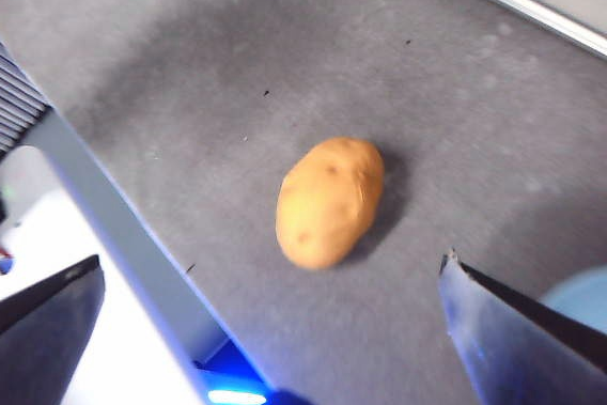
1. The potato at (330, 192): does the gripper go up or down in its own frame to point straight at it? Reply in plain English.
Move the gripper down.
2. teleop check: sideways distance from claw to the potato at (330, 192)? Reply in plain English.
Roughly 3.6 cm right.
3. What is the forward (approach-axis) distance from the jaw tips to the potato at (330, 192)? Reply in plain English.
16.1 cm along the approach axis.
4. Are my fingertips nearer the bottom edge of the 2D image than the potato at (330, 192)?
Yes.
